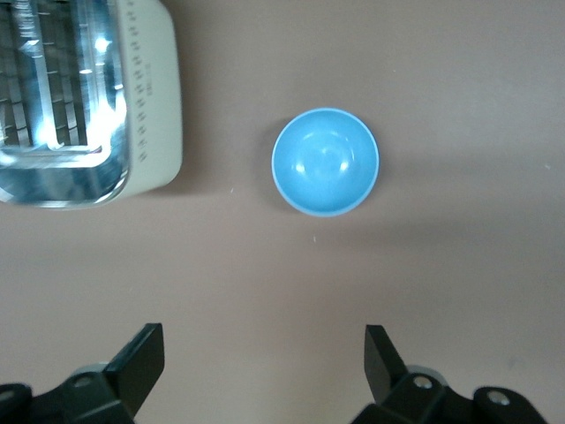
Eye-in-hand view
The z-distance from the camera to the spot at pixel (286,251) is 52 cm.
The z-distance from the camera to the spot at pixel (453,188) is 49 cm.
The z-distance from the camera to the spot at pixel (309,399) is 57 cm.
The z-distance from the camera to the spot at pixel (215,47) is 46 cm.
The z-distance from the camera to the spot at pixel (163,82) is 40 cm.
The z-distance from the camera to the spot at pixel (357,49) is 46 cm.
